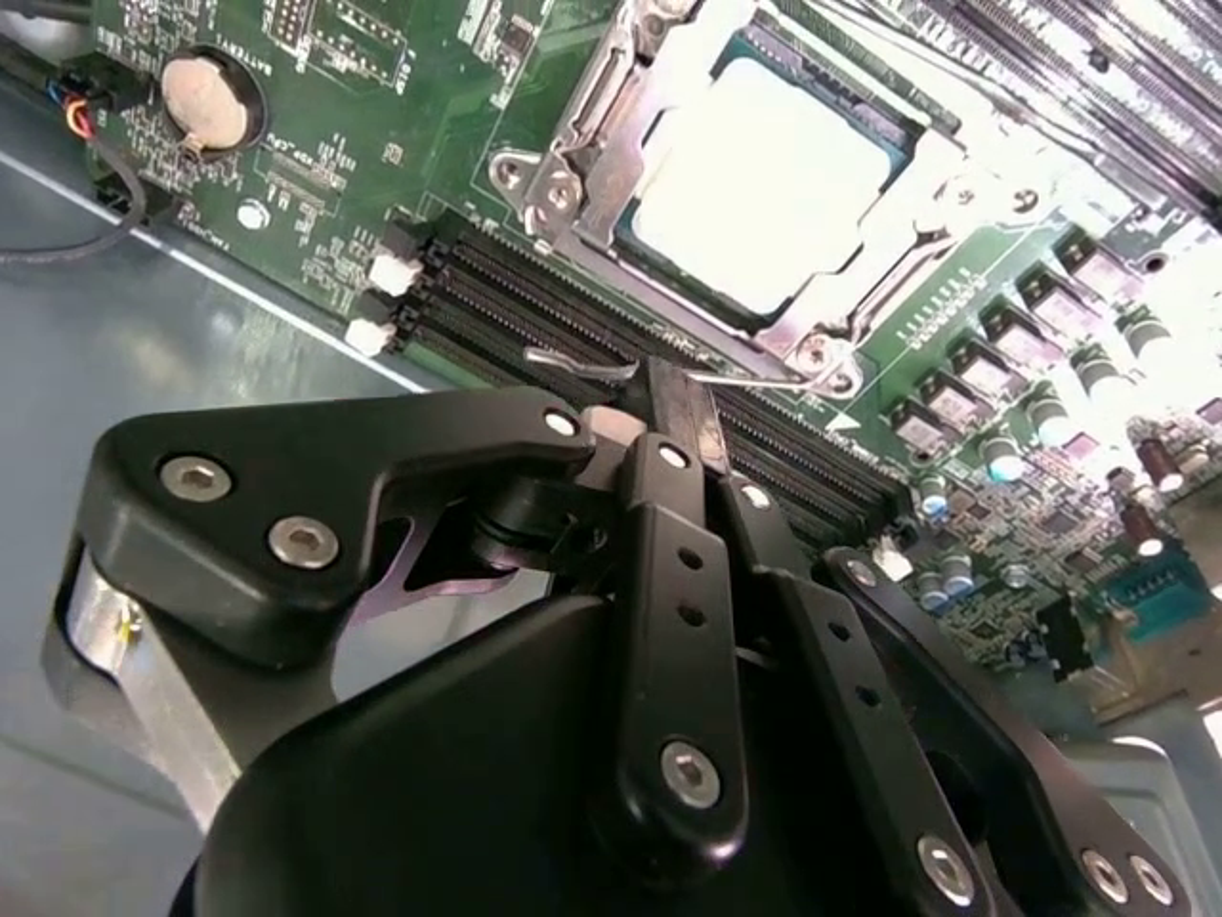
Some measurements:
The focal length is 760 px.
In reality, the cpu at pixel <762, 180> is 1.7 inches wide.
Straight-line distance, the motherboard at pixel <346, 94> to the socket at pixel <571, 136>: 2.1 inches.
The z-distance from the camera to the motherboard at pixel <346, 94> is 6.6 inches.
